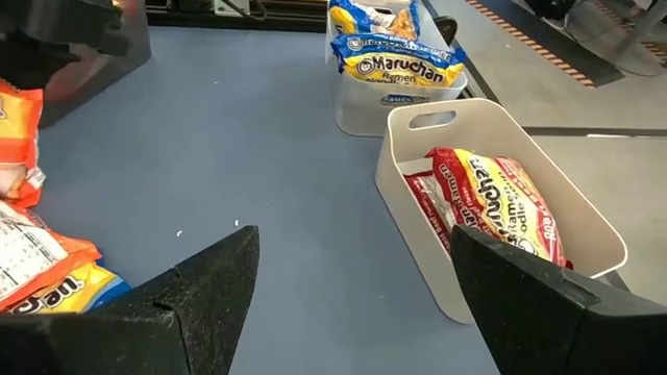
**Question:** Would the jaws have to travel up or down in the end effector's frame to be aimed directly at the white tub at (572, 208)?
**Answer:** down

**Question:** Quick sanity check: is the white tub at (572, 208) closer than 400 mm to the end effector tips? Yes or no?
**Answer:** yes

